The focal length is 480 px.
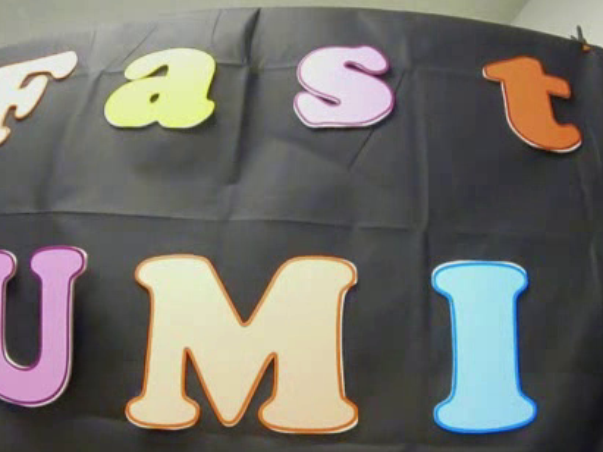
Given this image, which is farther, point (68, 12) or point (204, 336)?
point (68, 12)

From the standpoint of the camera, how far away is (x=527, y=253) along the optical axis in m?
0.783

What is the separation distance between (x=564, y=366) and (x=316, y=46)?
0.928m

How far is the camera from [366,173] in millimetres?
871

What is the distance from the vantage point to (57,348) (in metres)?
0.702

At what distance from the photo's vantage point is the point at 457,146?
0.893 metres

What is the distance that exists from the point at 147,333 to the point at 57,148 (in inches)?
20.61

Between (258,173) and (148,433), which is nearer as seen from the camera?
(148,433)

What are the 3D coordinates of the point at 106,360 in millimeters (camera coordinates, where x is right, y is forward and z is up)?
(-331, 708, -243)

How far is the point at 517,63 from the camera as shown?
0.995 m

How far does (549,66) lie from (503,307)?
28.84 inches

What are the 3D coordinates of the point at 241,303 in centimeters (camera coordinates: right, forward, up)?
(-9.9, 75.3, -14.1)

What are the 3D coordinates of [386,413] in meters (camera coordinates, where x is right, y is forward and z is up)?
(0.137, 0.669, -0.326)

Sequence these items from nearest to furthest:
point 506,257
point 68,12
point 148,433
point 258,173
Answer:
1. point 148,433
2. point 506,257
3. point 258,173
4. point 68,12

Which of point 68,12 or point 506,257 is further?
point 68,12

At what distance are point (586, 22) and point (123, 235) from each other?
2.100 meters

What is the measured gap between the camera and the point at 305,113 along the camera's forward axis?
947 mm

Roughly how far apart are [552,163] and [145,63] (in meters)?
0.939

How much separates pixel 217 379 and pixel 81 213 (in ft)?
1.465

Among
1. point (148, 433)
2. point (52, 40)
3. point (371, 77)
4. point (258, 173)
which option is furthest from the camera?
point (52, 40)

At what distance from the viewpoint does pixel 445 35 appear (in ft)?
3.464

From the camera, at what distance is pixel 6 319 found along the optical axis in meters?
0.735

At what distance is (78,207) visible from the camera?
839 millimetres
